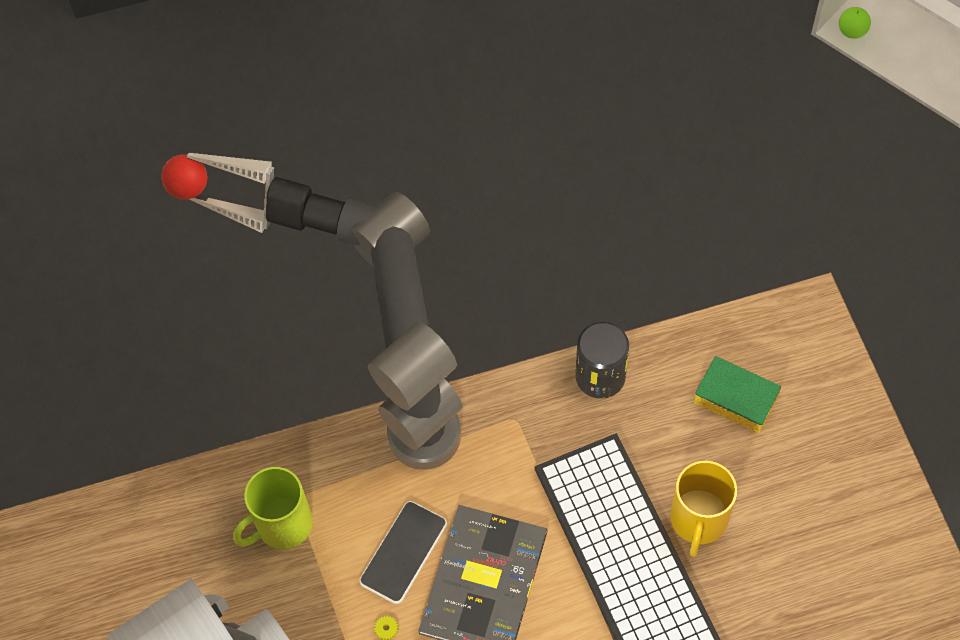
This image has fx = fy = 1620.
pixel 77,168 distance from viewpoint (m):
3.4
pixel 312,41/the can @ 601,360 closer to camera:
can @ 601,360
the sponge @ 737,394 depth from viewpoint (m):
2.3
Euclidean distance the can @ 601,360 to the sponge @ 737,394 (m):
0.2
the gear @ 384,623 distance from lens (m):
2.2
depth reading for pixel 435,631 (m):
2.2
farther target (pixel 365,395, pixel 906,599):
pixel 365,395
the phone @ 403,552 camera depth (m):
2.3
